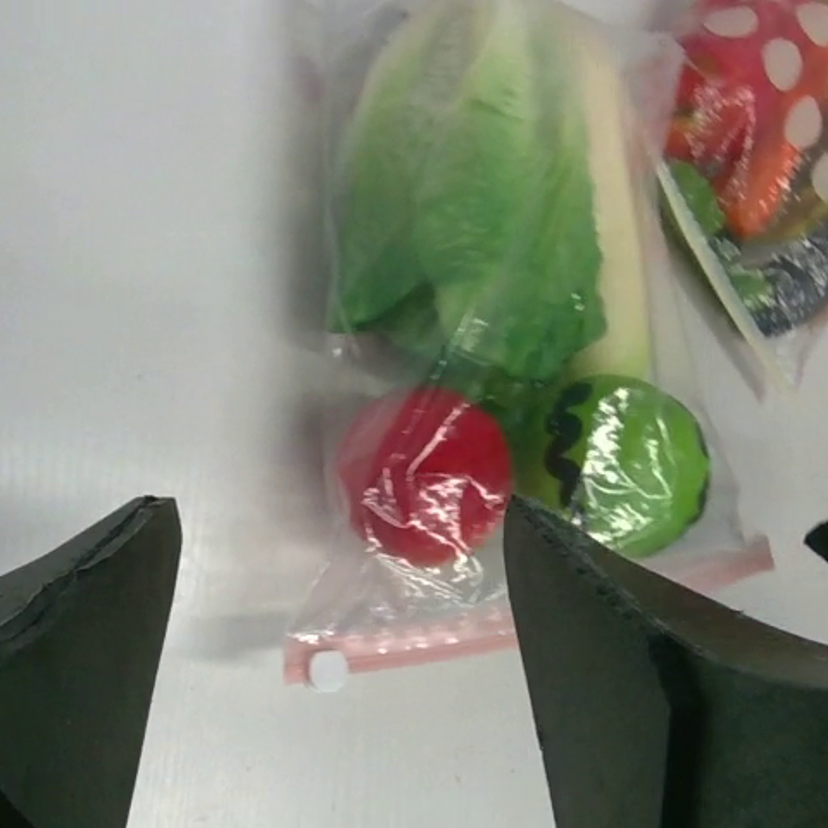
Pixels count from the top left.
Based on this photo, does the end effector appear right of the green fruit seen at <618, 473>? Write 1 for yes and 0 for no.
0
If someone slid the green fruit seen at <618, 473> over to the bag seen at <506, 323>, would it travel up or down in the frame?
Up
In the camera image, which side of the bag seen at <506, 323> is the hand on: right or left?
Left
